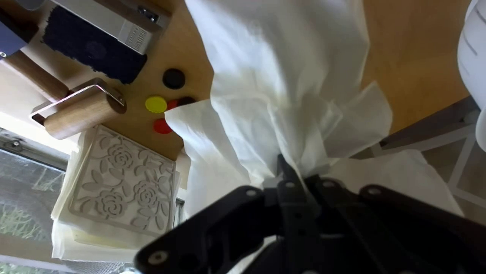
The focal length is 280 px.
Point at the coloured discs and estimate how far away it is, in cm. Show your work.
Position in the image: (156, 104)
Endpoints: (145, 104), (167, 104)
Apparent size = 167 - 145 = 22 px
Actual size ≈ 3.3 cm
Depth = focal length * actual size / apparent size = 280 * 3.3 / 22 = 42.0 cm
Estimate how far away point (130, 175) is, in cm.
44.0
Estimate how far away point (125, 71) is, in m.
0.366
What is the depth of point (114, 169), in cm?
42.1
